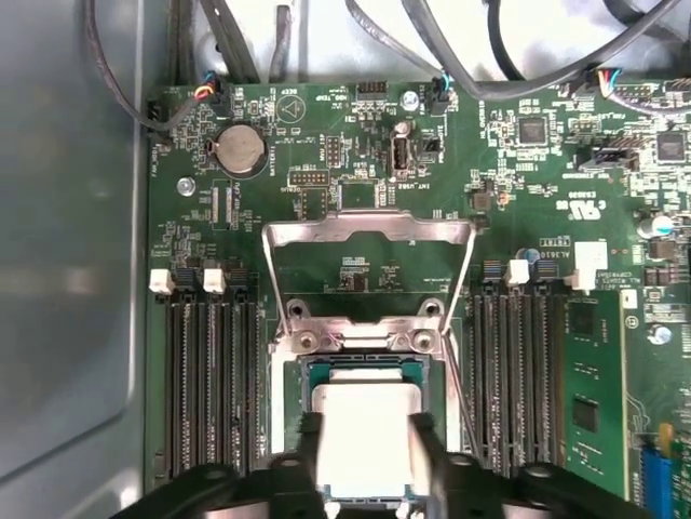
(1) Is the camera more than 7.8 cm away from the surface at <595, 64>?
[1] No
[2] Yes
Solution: 2
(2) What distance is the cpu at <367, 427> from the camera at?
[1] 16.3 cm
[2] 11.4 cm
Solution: 1
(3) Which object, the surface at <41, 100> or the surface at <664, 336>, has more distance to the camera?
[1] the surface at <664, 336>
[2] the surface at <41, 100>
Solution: 1
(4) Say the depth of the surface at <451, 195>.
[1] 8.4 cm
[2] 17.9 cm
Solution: 2
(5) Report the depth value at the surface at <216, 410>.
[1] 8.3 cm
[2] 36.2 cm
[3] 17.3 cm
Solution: 3
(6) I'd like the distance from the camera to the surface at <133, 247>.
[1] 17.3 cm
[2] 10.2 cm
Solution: 1
